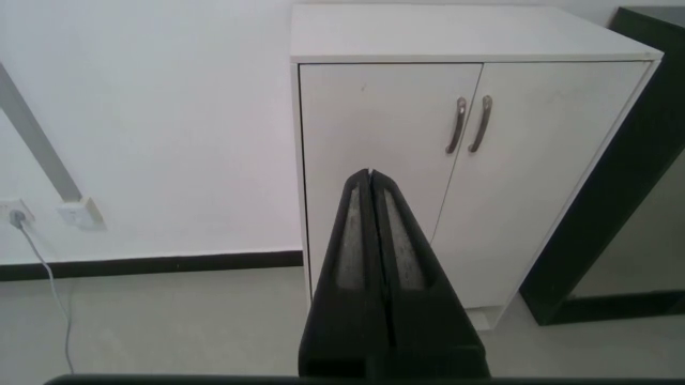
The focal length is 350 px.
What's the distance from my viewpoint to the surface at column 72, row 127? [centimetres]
69.6 centimetres.
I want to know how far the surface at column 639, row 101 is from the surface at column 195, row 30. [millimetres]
781 millimetres.
